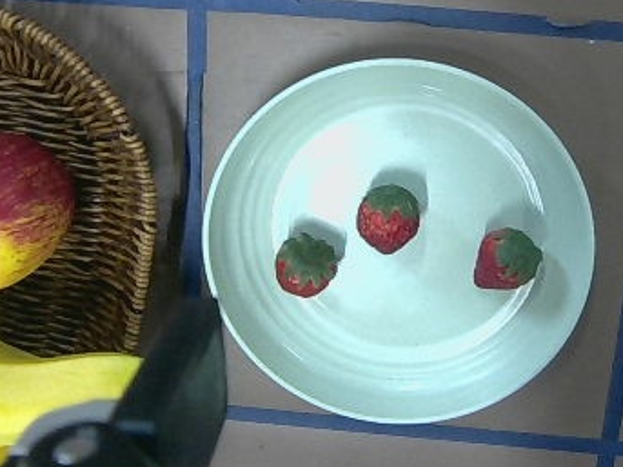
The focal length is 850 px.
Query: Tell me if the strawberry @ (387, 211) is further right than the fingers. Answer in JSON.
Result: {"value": false}
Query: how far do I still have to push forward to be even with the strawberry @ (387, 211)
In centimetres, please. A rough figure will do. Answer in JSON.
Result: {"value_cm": 25}
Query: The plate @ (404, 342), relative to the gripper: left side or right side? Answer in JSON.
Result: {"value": "left"}
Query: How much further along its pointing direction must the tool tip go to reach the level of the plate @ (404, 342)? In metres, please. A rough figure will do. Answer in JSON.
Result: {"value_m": 0.27}
